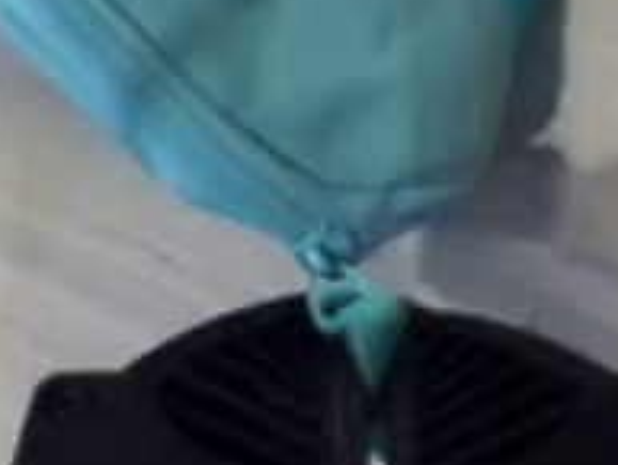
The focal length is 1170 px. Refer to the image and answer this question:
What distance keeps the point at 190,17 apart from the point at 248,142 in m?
0.02

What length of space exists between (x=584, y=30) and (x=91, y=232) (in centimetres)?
14.0

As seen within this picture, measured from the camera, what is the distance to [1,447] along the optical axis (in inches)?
13.83

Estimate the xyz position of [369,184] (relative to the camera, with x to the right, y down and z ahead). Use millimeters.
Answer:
(11, -9, 215)

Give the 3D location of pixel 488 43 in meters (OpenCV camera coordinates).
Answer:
(0.034, -0.036, 0.223)

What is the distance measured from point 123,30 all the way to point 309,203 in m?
0.04

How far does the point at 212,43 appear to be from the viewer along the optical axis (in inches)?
7.70

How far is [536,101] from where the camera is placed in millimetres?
265

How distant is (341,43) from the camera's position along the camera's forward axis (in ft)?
0.67

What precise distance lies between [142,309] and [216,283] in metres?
0.02

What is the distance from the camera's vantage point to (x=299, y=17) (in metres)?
0.20

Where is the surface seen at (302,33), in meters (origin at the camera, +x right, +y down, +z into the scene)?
(-0.001, -0.034, 0.202)

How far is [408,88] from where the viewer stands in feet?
0.69

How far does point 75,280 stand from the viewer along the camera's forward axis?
0.32 meters

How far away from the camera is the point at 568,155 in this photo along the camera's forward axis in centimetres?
26.7

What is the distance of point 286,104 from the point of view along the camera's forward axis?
0.20 m

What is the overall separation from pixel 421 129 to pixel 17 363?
6.64 inches
